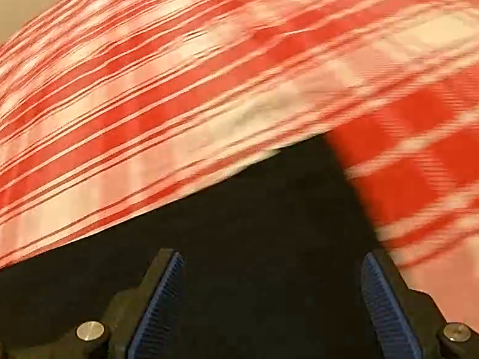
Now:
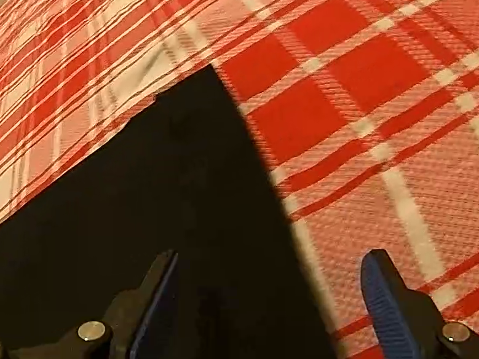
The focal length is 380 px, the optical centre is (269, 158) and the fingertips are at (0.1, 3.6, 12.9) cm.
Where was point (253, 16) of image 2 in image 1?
[351, 90]
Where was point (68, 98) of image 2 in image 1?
[144, 131]
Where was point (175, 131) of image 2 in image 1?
[293, 186]
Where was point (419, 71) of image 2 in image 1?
out of view
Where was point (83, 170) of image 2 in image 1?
[176, 206]
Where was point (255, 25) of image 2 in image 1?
[355, 100]
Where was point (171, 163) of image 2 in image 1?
[282, 213]
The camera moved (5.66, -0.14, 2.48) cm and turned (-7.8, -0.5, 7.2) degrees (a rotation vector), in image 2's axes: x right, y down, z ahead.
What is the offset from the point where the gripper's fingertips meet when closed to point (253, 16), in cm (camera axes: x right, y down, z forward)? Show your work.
Same point in image 1: (351, 90)
Lens distortion: small
With the camera's turn undone = (351, 90) rotated by (7.8, 0.5, -7.2) degrees = (345, 24)
Shift in x = 345 - 253 = 92 px
Pixels from centre = 345 - 269 = 76 px
Depth = (focal length · move right - pixels from centre · move ahead) / shift = (380 · 5.66 - 76 · 2.48) / 92 = (2150.8 - 188.48) / 92 = 1962.32 / 92 = 21.3 cm
Right of the camera ≈ -0.9 cm
Down from the camera ≈ -8.4 cm
From the fingertips = (right, down, depth) - fingertips = (-0.9, -8.4, 21.3) - (0.1, 3.6, 12.9) = (-1.0, -12.0, 8.4) cm
Between the fingers? no
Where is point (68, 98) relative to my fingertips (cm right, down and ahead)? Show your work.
Same point in image 1: (144, 131)
Lens distortion: too large to triangulate
Depth by eye ≈ 26.8 cm
Right of the camera ≈ -15.9 cm
Down from the camera ≈ -4.8 cm
From the fingertips = (right, down, depth) - fingertips = (-15.9, -4.8, 26.8) - (0.1, 3.6, 12.9) = (-16.0, -8.4, 13.9) cm
Between the fingers? no
